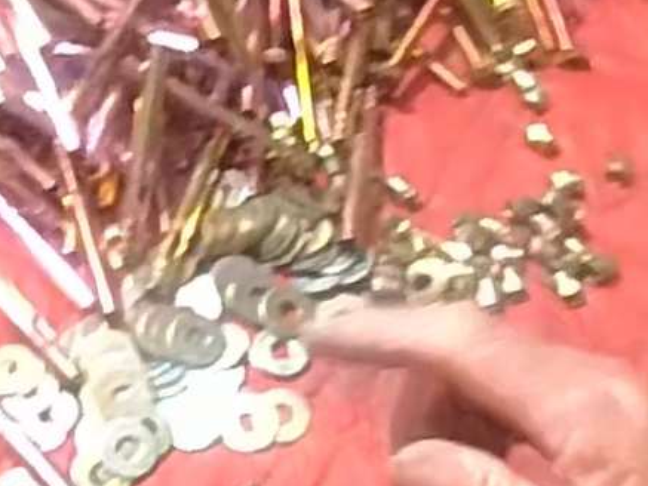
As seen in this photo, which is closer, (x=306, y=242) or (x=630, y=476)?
(x=630, y=476)

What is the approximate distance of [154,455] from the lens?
16.10 inches

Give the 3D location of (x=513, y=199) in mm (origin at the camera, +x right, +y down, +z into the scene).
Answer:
(79, -18, 491)

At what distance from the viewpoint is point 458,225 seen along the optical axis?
18.96 inches

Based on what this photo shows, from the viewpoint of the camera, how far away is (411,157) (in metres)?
0.507

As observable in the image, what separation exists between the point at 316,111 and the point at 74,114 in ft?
0.363

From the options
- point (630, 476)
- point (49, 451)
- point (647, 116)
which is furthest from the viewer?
point (647, 116)

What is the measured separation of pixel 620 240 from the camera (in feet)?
1.595

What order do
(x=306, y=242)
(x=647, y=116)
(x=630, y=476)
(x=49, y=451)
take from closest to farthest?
(x=630, y=476) < (x=49, y=451) < (x=306, y=242) < (x=647, y=116)

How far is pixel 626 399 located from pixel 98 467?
19.8cm

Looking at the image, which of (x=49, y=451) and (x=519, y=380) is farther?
(x=49, y=451)

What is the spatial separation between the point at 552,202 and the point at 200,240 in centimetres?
14.9

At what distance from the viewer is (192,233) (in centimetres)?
45.2

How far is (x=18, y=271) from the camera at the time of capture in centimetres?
45.2

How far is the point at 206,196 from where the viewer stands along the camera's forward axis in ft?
1.546

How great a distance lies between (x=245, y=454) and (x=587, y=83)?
242 mm

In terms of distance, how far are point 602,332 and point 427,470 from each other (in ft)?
0.579

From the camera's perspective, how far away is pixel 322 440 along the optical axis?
0.422 metres

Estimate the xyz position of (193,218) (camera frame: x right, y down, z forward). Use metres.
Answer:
(-0.054, -0.010, 0.458)

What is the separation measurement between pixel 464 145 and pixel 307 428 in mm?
159

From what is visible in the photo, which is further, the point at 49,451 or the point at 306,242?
the point at 306,242

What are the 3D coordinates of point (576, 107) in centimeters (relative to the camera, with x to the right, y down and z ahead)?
(11.1, -6.1, 52.3)

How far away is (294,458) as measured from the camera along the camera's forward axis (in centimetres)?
41.6
